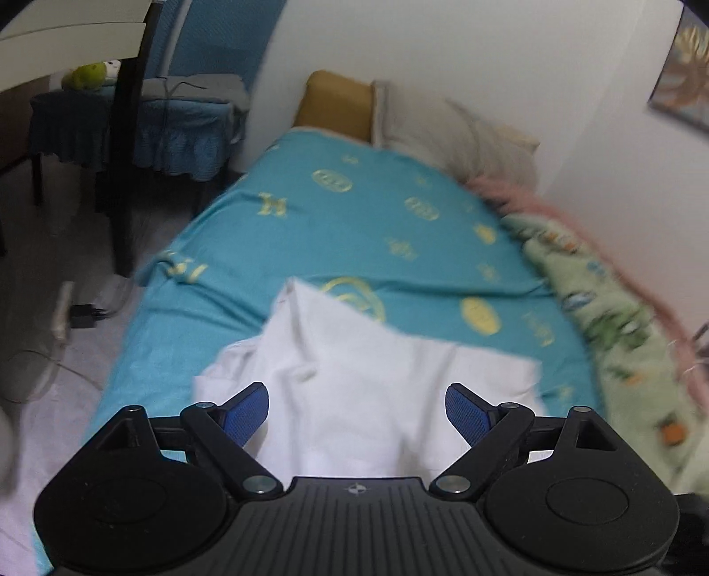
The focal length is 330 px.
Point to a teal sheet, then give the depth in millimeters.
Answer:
(377, 222), 537 millimeters

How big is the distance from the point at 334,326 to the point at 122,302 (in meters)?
0.690

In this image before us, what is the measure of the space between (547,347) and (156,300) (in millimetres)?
598

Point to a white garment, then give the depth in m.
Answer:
(355, 381), 0.277 m

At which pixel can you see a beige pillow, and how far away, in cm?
(457,133), 93.2 cm

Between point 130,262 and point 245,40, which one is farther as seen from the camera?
point 245,40

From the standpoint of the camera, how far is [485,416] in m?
0.103

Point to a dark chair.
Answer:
[128, 146]

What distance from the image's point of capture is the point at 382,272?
412 mm

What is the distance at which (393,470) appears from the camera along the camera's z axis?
22.7 cm

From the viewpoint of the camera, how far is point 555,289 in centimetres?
66.7

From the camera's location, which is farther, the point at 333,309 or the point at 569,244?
the point at 569,244

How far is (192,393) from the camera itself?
223 mm

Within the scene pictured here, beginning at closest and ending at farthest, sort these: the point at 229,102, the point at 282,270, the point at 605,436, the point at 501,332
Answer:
1. the point at 605,436
2. the point at 282,270
3. the point at 501,332
4. the point at 229,102

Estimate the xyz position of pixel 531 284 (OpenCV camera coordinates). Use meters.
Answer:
(0.363, -0.052, 0.628)

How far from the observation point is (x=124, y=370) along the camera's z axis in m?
0.224

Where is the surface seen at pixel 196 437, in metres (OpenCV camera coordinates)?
(-0.043, 0.034, 0.076)

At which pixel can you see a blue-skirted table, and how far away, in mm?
(183, 134), 715 mm

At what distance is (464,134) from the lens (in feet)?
3.079

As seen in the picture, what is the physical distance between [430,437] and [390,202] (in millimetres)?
494

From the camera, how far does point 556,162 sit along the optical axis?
1169 mm

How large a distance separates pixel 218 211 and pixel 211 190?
0.736 m

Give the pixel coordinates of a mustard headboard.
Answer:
[336, 104]
